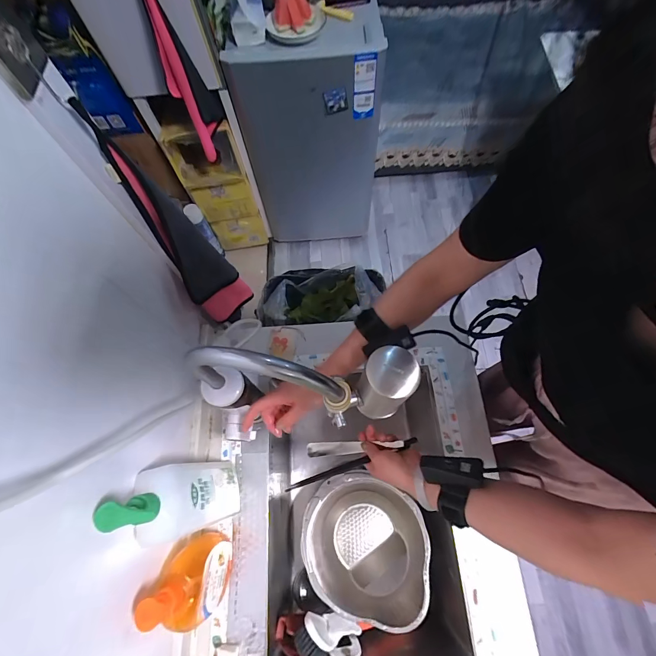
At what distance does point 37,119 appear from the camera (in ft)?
1.014

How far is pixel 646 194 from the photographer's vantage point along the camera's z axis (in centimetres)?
35.3

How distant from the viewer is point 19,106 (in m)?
0.298

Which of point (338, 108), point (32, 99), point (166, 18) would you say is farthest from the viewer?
point (338, 108)

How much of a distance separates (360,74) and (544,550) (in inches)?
46.68

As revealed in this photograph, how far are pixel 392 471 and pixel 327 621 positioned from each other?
293mm

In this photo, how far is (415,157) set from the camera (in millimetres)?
1688

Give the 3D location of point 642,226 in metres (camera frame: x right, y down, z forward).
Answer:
(0.345, -0.111, 0.369)

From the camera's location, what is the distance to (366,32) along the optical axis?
99.9 centimetres

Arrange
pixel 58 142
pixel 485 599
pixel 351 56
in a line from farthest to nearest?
pixel 351 56
pixel 485 599
pixel 58 142

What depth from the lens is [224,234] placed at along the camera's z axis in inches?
58.82

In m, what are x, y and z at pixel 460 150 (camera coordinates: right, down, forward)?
(0.650, -0.873, 1.651)

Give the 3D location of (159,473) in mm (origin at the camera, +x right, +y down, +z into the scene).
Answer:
(-216, 186, 431)

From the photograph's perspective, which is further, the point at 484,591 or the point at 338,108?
the point at 338,108

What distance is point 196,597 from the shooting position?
45.1cm

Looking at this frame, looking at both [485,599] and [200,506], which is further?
[485,599]

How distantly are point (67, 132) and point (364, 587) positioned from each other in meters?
0.847

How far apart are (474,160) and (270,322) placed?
1.576 metres

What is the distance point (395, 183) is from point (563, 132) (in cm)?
166.2

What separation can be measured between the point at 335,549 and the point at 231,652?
26.4 cm

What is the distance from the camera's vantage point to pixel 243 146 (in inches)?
45.62

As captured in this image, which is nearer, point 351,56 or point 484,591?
point 484,591

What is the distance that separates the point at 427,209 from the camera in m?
1.754
